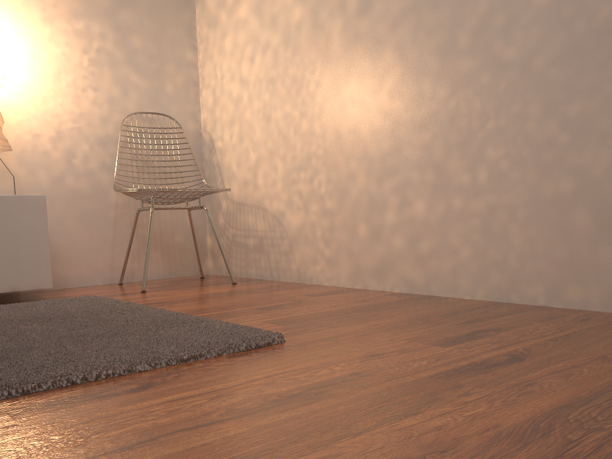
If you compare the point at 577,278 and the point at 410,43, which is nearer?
the point at 577,278

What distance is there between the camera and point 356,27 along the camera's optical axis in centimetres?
250

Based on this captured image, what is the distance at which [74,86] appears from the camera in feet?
9.83

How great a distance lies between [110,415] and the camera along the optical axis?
0.92m

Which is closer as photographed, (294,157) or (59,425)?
(59,425)

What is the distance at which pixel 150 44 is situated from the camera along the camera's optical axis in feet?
10.7

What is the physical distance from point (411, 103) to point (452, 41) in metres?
0.26

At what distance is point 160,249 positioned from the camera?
328 cm

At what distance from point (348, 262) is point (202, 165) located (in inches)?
50.7

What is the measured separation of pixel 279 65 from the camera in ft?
9.51

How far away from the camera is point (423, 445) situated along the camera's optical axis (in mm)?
765

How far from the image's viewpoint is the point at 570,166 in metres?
1.84

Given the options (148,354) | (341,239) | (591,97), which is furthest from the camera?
(341,239)

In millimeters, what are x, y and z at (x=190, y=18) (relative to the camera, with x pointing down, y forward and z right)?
(-1182, 3430, -652)

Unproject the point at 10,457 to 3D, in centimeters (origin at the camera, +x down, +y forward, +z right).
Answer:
(30, 76, -40)

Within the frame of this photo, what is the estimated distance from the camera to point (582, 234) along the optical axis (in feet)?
5.94

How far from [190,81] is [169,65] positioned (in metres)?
0.15

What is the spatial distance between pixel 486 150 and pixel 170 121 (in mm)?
1904

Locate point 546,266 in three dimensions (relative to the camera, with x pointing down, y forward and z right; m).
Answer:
(0.12, 1.90, 0.77)

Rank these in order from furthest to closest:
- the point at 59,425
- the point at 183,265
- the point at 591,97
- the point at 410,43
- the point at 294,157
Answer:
the point at 183,265 → the point at 294,157 → the point at 410,43 → the point at 591,97 → the point at 59,425

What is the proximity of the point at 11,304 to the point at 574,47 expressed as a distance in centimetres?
212

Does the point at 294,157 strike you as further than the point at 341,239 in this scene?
Yes

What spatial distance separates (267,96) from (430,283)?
131cm
